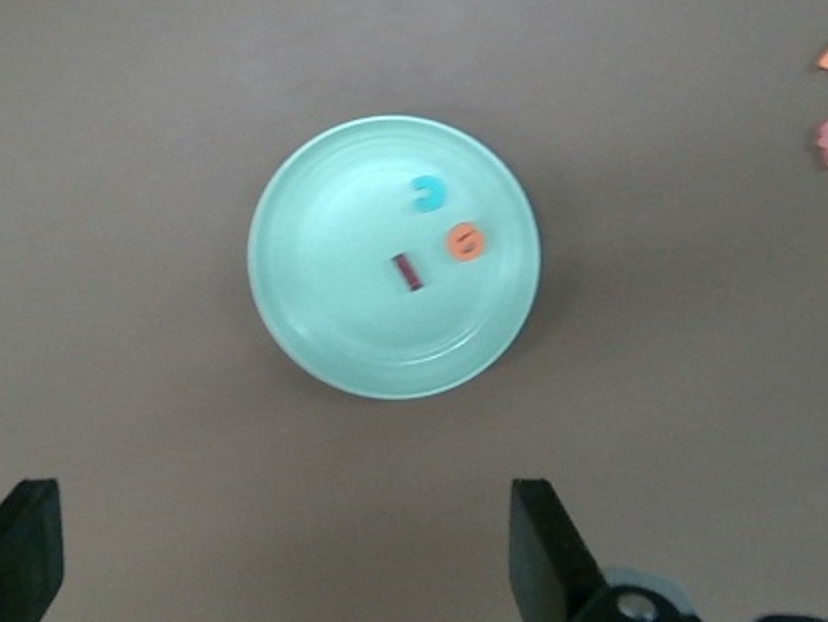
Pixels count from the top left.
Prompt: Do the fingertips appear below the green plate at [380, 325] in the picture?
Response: Yes.

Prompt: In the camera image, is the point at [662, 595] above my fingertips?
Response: No.

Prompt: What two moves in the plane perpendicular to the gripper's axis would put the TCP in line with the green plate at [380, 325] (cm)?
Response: 4 cm to the right / 6 cm down.

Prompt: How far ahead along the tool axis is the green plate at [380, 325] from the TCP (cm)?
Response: Roughly 38 cm.

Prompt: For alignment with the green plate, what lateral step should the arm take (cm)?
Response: 4 cm to the right.

